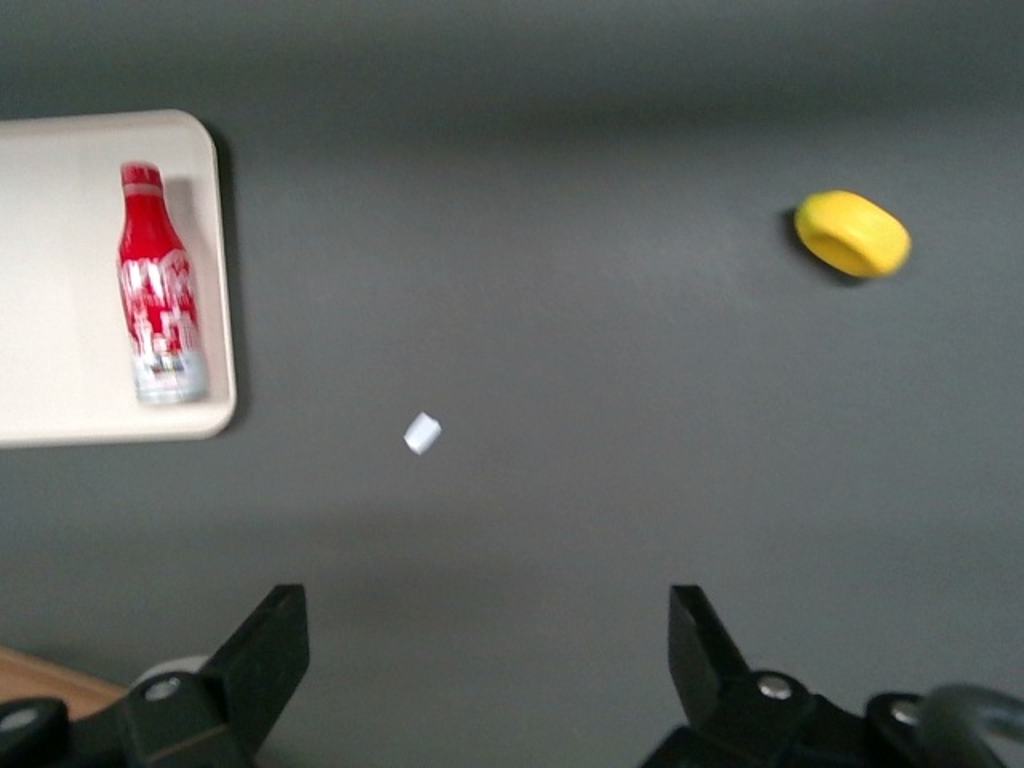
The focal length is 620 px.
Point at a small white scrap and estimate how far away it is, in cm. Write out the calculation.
Location: (424, 434)
Endpoints: (408, 448), (436, 419)
Apparent span = sqrt((436 - 408)^2 + (448 - 419)^2) = 40 px
Physical span: about 3.4 cm
Depth = focal length * physical span / apparent span = 620 * 3.4 / 40 = 52.7 cm
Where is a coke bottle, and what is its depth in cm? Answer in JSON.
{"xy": [159, 298], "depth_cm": 49.5}
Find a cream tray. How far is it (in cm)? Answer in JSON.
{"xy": [66, 288], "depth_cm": 53.3}
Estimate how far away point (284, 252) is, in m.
0.52
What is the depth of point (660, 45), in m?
0.50
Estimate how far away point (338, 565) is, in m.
0.54
